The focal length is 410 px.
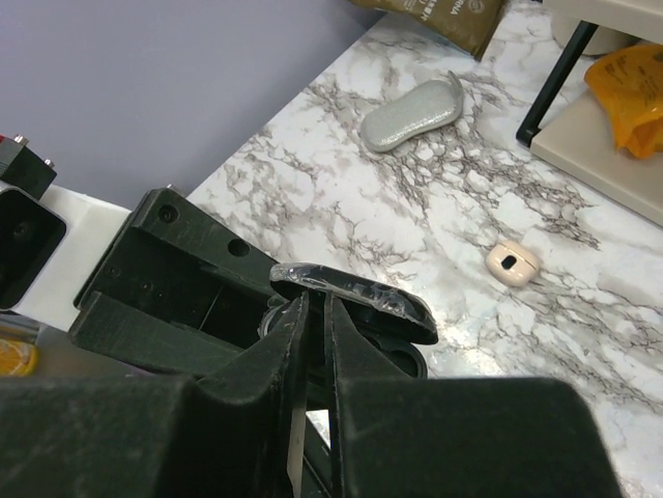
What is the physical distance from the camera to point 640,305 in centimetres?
41.6

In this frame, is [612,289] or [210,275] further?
[612,289]

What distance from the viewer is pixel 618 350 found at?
406mm

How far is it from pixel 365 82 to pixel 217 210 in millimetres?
337

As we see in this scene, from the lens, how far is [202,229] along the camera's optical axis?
6.89 inches

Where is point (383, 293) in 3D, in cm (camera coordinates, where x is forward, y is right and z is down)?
(15.0, 1.8, 1.5)

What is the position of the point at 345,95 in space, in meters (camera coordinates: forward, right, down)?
(0.703, 0.019, -0.268)

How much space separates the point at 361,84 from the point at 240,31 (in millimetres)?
215

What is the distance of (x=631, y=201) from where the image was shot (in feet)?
1.461

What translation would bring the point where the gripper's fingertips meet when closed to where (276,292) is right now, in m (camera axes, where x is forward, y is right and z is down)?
(0.029, -0.019, -0.002)

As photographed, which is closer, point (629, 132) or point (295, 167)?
point (629, 132)

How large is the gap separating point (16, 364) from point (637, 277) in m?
0.878

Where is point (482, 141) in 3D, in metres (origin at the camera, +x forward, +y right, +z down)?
(0.567, 0.207, -0.153)

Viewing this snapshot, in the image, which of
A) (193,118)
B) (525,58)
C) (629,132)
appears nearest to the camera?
(629,132)

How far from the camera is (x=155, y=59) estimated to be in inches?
23.80

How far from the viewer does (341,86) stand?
2.357 ft

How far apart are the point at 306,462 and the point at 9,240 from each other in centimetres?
41.5

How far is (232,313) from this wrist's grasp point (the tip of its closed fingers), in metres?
0.052

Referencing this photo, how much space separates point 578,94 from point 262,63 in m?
0.499

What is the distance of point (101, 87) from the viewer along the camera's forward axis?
583 mm

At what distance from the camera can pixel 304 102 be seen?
736mm

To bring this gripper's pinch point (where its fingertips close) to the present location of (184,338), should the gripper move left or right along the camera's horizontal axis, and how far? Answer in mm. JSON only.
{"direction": "left", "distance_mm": 55}

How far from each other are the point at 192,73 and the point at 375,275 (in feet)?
1.439

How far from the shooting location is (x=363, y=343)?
98mm

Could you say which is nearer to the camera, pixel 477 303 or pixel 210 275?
pixel 210 275

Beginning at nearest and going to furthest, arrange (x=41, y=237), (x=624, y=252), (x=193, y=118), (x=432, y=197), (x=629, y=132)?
1. (x=41, y=237)
2. (x=629, y=132)
3. (x=624, y=252)
4. (x=432, y=197)
5. (x=193, y=118)

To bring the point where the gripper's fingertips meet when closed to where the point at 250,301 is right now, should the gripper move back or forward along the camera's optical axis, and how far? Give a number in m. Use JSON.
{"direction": "forward", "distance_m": 0.036}
